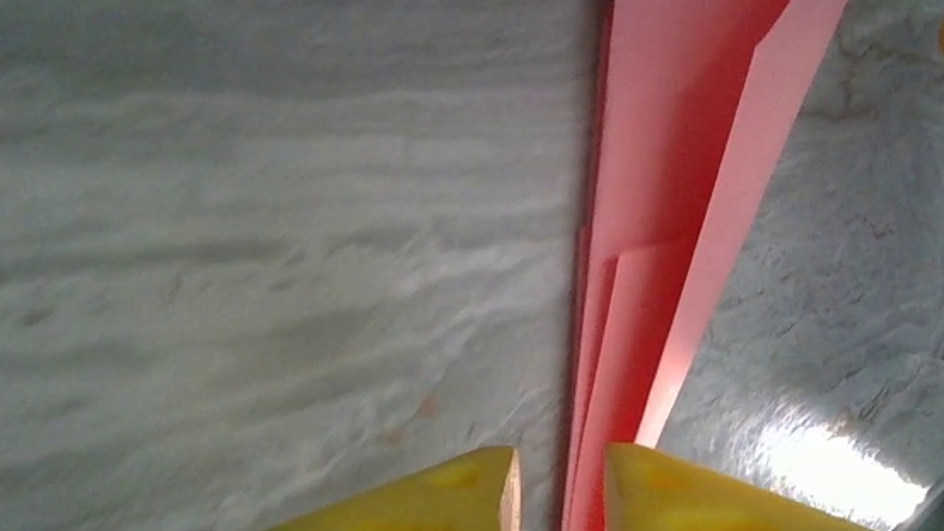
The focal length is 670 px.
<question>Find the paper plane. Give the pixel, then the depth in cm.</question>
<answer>x=712, y=24, 12.8 centimeters</answer>
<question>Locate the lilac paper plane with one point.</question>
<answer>There isn't a lilac paper plane in this view.</answer>
